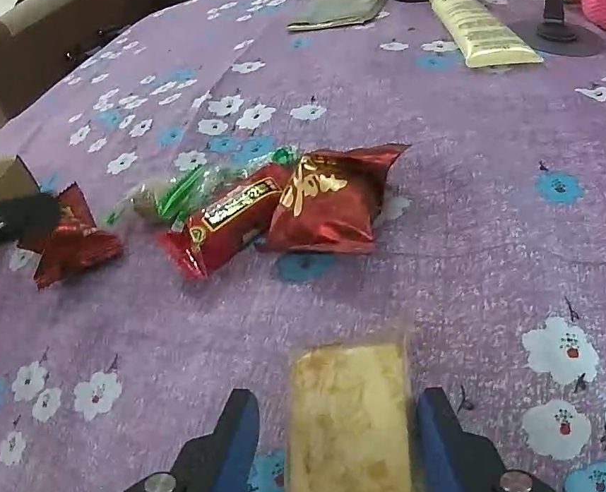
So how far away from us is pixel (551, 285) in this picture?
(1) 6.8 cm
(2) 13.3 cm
2
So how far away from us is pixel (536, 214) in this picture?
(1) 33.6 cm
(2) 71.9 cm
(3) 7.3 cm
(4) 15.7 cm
4
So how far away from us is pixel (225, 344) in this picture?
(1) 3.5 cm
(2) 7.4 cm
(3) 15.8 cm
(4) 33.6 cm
3
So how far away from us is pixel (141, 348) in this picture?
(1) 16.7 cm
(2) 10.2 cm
1
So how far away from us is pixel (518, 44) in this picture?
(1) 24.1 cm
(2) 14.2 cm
1
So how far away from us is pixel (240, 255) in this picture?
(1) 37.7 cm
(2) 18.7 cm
2
